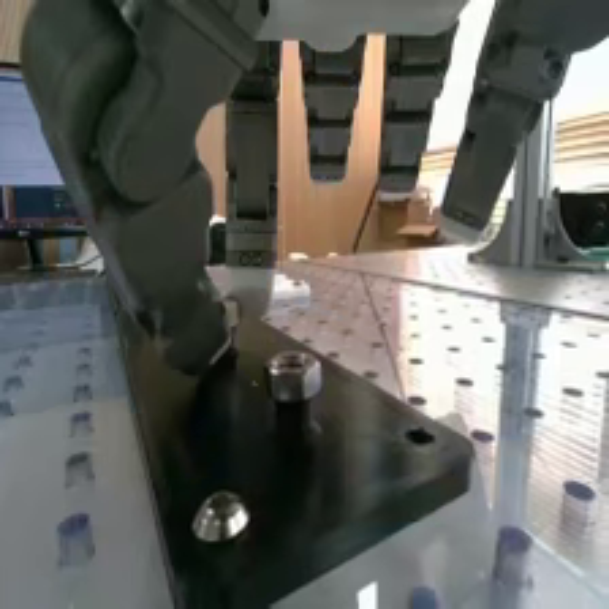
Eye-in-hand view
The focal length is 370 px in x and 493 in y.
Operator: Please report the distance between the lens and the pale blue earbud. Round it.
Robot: No pale blue earbud in view, so I can't say.
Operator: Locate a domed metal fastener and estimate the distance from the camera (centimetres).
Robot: 221,517, 6 cm
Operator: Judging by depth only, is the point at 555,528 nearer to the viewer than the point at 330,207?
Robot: Yes.
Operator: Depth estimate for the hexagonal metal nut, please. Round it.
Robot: 9 cm.
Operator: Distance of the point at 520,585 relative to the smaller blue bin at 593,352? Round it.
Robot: I can't spot any smaller blue bin.
